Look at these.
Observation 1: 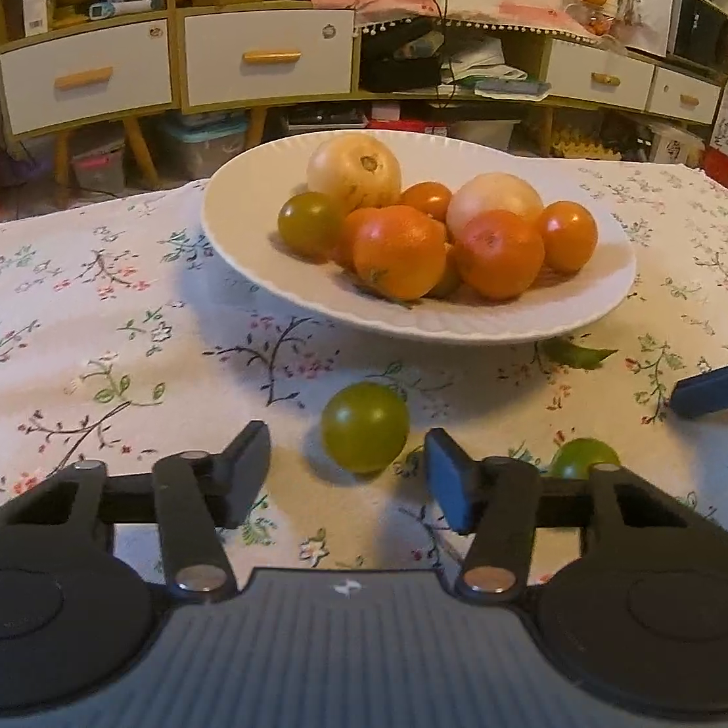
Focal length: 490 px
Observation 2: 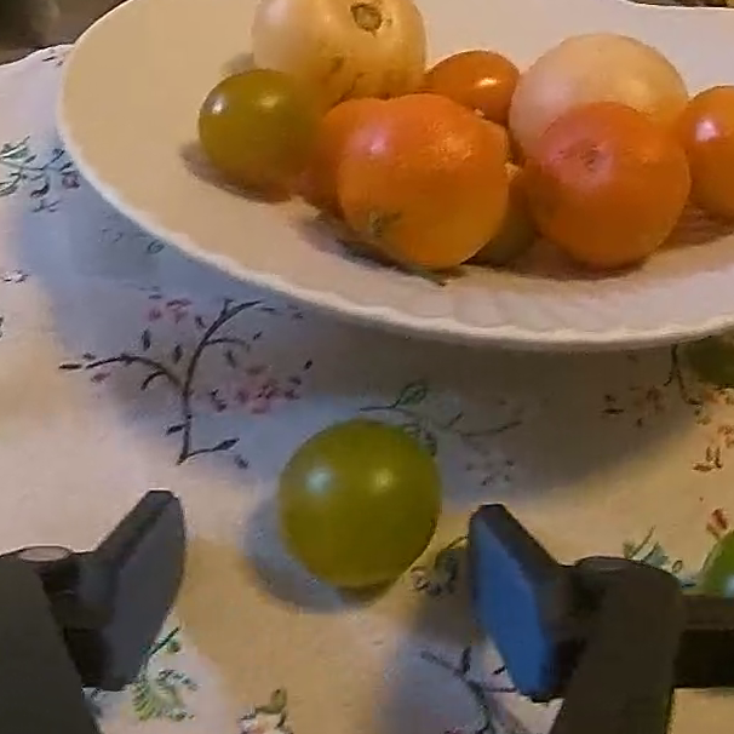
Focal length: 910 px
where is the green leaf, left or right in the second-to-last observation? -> right
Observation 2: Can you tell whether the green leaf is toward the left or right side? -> right
